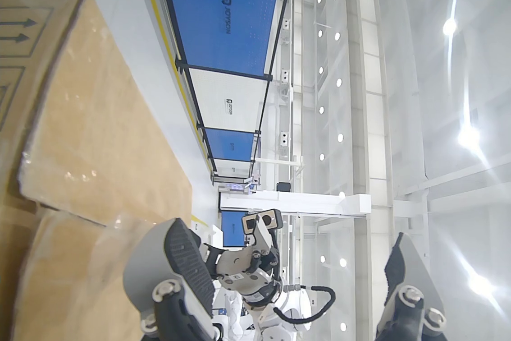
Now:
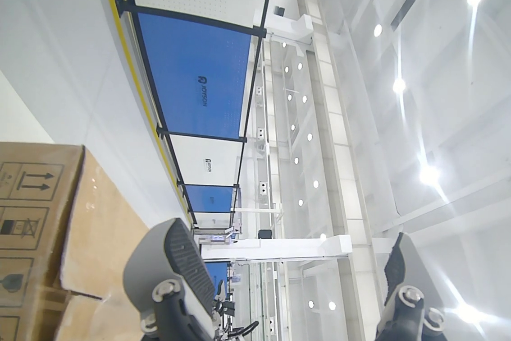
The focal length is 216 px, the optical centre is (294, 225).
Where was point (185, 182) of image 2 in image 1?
[205, 124]
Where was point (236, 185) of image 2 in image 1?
[257, 132]
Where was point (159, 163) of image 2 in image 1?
[178, 101]
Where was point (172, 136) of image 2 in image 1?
[192, 71]
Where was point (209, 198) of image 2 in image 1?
[229, 145]
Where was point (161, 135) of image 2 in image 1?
[181, 70]
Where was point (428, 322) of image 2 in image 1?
on the gripper
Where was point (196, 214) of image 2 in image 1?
[216, 161]
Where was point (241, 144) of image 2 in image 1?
[266, 83]
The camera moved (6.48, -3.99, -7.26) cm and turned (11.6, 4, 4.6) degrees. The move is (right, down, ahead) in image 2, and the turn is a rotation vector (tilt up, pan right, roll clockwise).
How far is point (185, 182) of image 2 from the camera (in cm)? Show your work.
In image 1: (205, 124)
Lens distortion: small
Corrected for the turn = (205, 124) rotated by (-11.6, -4, -4.6) degrees = (188, 179)
Parallax in x = 188 − 185 = 3 px, too small to triangulate
Depth ≈ 394.5 cm
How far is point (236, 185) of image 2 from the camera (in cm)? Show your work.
In image 1: (257, 132)
Lens distortion: small
Corrected for the turn = (257, 132) rotated by (-11.6, -4, -4.6) degrees = (239, 183)
Parallax in x = 239 − 236 = 3 px, too small to triangulate
Depth ≈ 428.4 cm
